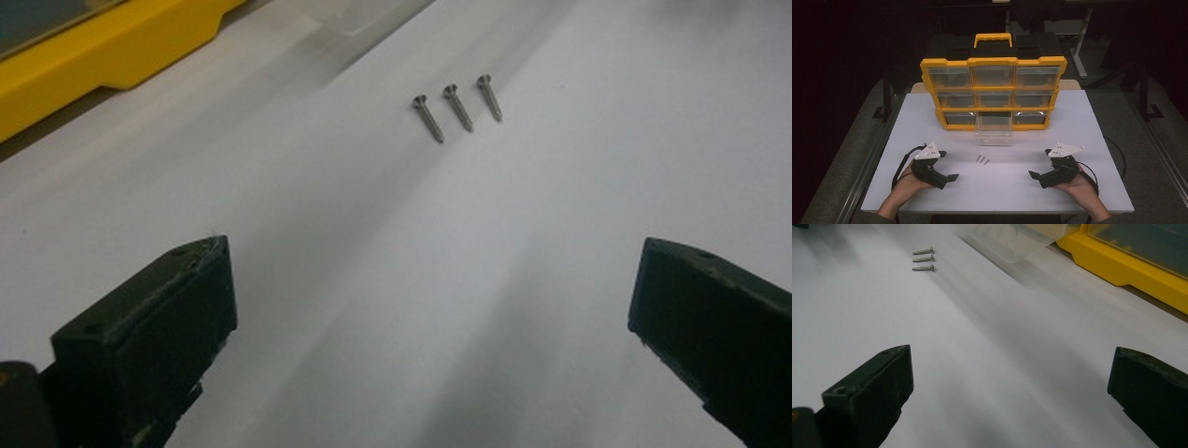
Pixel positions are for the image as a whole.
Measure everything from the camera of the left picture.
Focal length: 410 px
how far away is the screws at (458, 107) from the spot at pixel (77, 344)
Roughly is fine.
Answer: About 163 millimetres
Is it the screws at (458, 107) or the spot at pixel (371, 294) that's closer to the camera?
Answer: The spot at pixel (371, 294)
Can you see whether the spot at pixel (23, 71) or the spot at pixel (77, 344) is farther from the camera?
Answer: The spot at pixel (23, 71)
